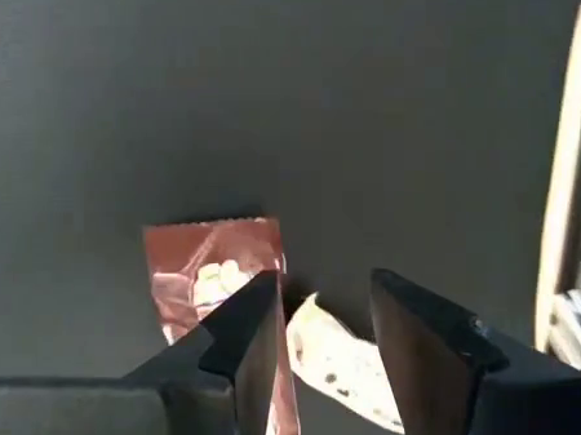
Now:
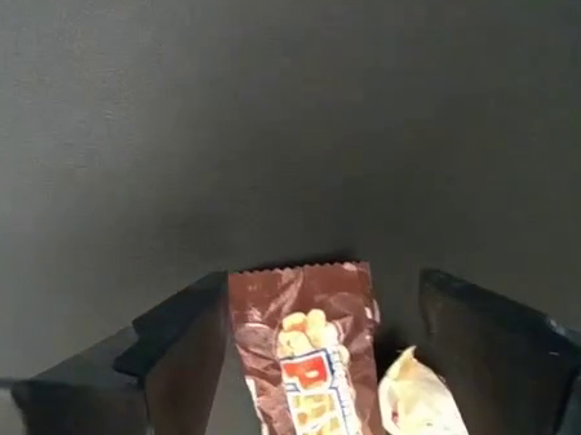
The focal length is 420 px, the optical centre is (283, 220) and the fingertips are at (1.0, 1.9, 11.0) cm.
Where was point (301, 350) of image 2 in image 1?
[216, 297]
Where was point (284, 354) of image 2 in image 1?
[200, 301]
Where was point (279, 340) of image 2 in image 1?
[195, 288]
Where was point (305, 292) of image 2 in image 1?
[219, 245]
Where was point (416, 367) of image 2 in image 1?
[317, 311]
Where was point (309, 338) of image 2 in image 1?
[223, 286]
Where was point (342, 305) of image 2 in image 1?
[254, 257]
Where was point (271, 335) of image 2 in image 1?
[188, 285]
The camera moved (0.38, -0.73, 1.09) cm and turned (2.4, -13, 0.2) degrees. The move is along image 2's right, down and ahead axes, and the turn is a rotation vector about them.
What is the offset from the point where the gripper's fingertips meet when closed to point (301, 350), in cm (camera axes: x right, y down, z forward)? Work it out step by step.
Same point in image 1: (216, 297)
Lens distortion: small
With the camera's turn undone = (216, 297) rotated by (-2.4, 13, -0.2) degrees = (312, 315)
Disparity in y = 315 − 350 = -35 px
Pixels from centre = 315 − 220 = 95 px
Depth = (focal length × move down − pixels from centre × move ahead) / disparity = (420 × (-0.73) − 95 × 1.09) / (-35) = (-306.6 − 103.55) / (-35) = -410.15 / (-35) = 11.7 cm
Right of the camera = (x − centre x) × depth / focal length = (301 − 283) × 11.7 / 420 = 0.5 cm
Down from the camera = (y − centre y) × depth / focal length = (350 − 220) × 11.7 / 420 = 3.6 cm
From the fingertips = (right, down, depth) − fingertips = (0.5, 3.6, 11.7) − (1.0, 1.9, 11.0) = (-0.5, 1.7, 0.7) cm
Would the fingertips close on that exact spot? no
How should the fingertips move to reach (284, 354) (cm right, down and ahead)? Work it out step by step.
Same point in image 1: (200, 301)
Lens distortion: small
With the camera's turn undone = (200, 301) rotated by (-2.4, 13, -0.2) degrees = (296, 318)
Disparity in y = 318 − 354 = -36 px
Pixels from centre = 318 − 220 = 98 px
Depth = (focal length × move down − pixels from centre × move ahead) / disparity = (420 × (-0.73) − 98 × 1.09) / (-36) = (-306.6 − 106.82) / (-36) = -413.42 / (-36) = 11.5 cm
Right of the camera = (x − centre x) × depth / focal length = (284 − 283) × 11.5 / 420 = 0.0 cm
Down from the camera = (y − centre y) × depth / focal length = (354 − 220) × 11.5 / 420 = 3.7 cm
From the fingertips = (right, down, depth) − fingertips = (0.0, 3.7, 11.5) − (1.0, 1.9, 11.0) = (-1.0, 1.8, 0.5) cm
Would the fingertips close on that exact spot? no
